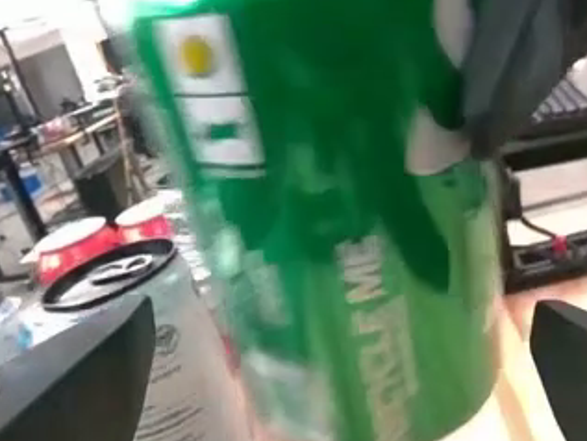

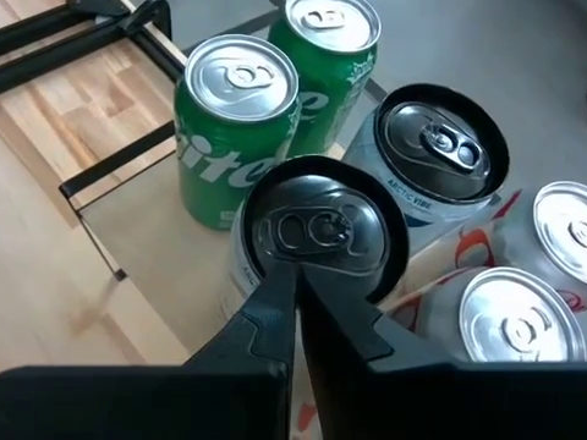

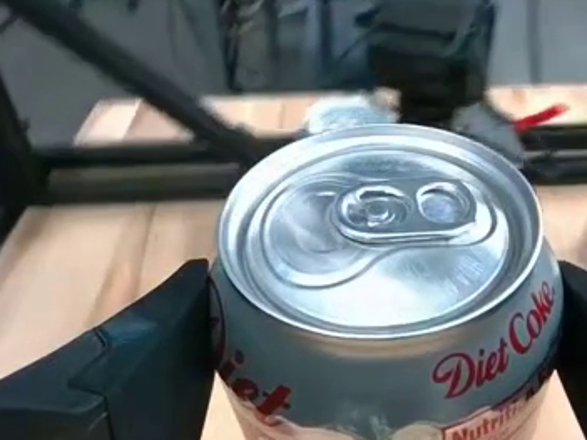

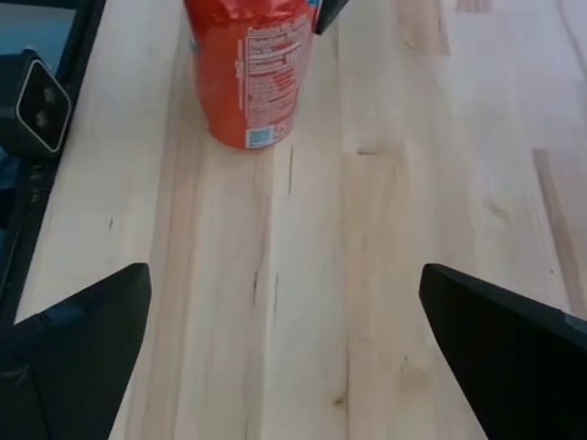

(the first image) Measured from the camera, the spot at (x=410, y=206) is 9.3 centimeters away.
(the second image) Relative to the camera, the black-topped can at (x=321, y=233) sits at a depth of 12.2 centimeters.
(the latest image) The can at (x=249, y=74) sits 19.3 centimeters from the camera.
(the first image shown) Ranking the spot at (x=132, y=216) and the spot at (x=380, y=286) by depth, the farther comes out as the spot at (x=132, y=216).
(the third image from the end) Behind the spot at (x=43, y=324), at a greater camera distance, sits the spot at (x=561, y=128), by 152.5 centimeters.
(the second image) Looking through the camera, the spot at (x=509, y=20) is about 216.1 centimeters away.
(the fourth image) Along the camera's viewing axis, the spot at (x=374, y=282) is 24.0 centimeters out.
